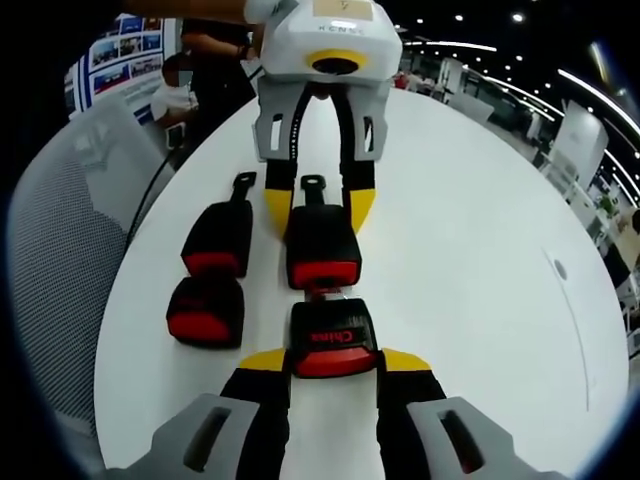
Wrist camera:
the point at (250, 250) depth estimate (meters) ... 0.184
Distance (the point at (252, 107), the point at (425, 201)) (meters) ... 0.581
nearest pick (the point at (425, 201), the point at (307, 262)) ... point at (307, 262)
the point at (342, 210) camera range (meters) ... 0.184
